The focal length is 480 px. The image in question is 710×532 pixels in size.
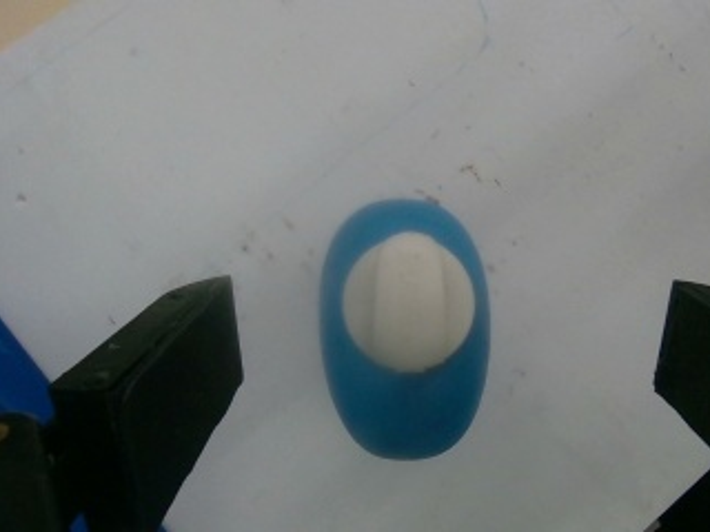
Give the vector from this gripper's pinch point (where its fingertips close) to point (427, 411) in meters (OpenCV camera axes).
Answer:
(0.001, 0.034, 0.023)

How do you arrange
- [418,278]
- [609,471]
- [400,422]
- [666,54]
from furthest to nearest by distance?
[666,54] → [609,471] → [400,422] → [418,278]

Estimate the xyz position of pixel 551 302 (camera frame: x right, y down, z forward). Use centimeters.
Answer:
(12.7, 2.4, 30.0)

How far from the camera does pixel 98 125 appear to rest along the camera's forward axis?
1.094 ft

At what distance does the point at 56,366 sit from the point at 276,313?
0.458ft

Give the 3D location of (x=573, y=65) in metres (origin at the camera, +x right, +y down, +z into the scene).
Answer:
(0.150, -0.138, 0.317)

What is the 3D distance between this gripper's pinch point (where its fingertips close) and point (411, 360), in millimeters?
17

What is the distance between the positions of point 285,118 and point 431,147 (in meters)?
0.10

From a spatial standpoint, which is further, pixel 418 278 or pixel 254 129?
pixel 254 129

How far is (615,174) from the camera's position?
0.31 meters

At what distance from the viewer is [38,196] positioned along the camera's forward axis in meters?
0.33

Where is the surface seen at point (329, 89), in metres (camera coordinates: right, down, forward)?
(-0.016, -0.119, 0.327)

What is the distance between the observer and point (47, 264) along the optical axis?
1.063 ft

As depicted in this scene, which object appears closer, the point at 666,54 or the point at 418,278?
the point at 418,278

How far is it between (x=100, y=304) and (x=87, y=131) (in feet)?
0.38

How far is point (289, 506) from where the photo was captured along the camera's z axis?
297 mm

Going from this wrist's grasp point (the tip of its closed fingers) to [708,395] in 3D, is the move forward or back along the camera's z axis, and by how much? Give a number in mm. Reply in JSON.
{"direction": "back", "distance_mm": 34}

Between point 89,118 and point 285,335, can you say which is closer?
point 285,335

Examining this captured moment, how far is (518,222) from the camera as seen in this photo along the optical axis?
0.31 metres

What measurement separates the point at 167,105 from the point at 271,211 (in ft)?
0.34

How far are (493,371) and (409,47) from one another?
224 millimetres

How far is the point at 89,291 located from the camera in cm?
32.0

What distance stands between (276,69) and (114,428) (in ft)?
1.01

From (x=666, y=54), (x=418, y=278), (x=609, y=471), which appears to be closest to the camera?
(x=418, y=278)

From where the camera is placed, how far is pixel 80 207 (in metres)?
0.33

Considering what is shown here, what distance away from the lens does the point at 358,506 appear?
29.4 cm

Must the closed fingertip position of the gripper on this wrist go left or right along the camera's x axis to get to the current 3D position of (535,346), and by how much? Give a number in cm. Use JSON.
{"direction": "right", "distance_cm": 9.6}
